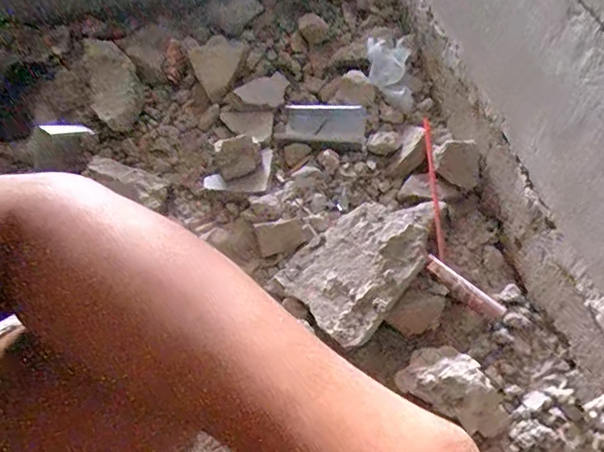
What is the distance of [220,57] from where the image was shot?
2.500 ft

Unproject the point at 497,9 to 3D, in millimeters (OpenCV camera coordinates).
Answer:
(242, -269, 606)

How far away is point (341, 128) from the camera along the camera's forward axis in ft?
2.755

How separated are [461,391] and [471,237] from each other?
0.223 meters

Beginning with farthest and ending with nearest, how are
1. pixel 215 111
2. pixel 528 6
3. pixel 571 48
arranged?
1. pixel 215 111
2. pixel 528 6
3. pixel 571 48

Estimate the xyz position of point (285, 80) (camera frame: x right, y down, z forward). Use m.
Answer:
(-0.030, -0.262, 0.879)

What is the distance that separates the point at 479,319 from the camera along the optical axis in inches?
25.29

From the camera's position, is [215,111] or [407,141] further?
[215,111]

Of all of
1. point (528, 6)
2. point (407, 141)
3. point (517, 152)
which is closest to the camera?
point (528, 6)

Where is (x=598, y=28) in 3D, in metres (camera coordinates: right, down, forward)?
(0.263, -0.175, 0.432)

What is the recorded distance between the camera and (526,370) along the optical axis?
613 millimetres

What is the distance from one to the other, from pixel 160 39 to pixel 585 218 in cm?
51.2

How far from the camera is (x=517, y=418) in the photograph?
584 mm

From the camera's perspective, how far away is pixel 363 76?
0.845m

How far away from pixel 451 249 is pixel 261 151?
0.327 metres

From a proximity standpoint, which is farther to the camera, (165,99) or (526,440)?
(165,99)

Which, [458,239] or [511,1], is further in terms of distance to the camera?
[458,239]

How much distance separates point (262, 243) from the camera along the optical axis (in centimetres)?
70.5

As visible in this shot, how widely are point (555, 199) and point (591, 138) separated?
98 mm

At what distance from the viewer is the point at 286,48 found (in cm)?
91.8

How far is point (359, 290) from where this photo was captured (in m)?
0.620

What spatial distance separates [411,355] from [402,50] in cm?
51.9

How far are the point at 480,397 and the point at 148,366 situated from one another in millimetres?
413
